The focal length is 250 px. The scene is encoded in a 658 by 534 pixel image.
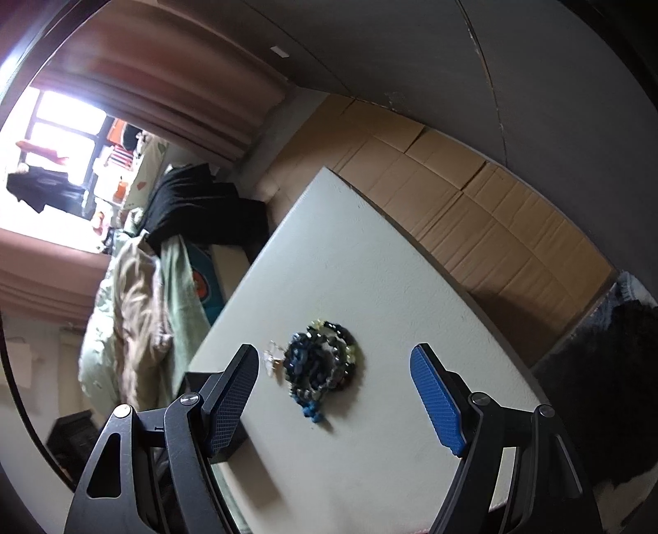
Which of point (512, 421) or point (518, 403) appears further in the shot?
point (518, 403)

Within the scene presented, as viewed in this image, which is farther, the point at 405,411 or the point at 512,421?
the point at 405,411

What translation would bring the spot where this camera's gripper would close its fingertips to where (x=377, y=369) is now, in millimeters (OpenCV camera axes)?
(34, 32, 63)

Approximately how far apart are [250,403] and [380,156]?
32.14 inches

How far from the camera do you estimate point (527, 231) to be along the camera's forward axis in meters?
0.468

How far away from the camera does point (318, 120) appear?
1050 mm

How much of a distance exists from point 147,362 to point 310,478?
528 millimetres

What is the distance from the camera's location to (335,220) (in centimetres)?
24.7

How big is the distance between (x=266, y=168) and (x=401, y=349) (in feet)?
4.354

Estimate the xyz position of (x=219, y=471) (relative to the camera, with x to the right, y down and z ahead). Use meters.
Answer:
(-0.198, 0.329, 0.318)

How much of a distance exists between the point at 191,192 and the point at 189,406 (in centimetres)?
111.1

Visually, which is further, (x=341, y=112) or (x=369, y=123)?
(x=341, y=112)

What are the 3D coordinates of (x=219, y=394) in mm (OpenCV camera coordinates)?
(-40, 40, 78)

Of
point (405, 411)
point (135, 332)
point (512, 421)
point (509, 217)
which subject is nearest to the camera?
point (512, 421)

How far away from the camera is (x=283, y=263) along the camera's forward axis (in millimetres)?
288

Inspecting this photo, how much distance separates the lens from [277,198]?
1114mm

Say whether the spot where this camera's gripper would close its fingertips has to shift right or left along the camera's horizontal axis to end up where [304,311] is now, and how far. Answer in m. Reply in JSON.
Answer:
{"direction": "left", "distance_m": 0.029}

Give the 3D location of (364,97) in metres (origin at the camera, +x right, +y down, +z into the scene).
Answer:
(0.131, -0.762, 0.833)

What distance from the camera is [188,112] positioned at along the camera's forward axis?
39.49 inches

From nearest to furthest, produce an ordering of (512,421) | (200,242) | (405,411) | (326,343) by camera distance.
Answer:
1. (512,421)
2. (405,411)
3. (326,343)
4. (200,242)

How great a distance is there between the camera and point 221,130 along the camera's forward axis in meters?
1.195

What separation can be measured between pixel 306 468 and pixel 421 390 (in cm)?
20.0

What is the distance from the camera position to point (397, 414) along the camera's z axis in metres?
0.174

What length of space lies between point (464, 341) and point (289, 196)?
1.032 meters

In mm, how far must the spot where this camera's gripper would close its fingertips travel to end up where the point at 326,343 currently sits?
95

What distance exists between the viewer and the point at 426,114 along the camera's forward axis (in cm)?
61.6

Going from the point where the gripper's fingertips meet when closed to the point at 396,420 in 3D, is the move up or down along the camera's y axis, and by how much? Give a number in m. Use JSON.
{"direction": "down", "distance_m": 0.071}
